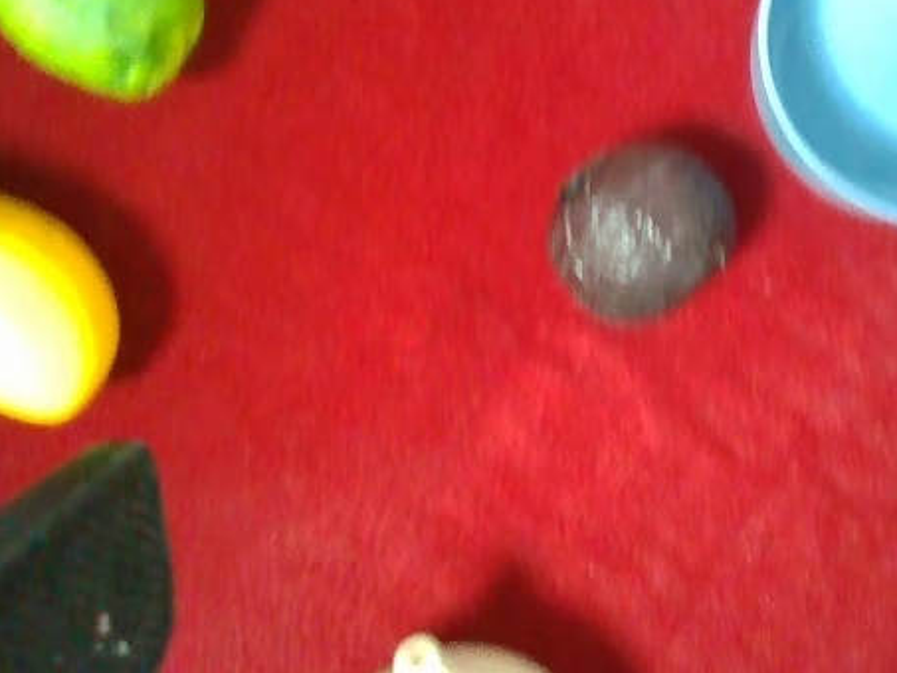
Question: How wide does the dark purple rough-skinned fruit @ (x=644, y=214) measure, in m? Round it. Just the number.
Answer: 0.06

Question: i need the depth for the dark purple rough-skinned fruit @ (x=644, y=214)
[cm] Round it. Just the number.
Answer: 36

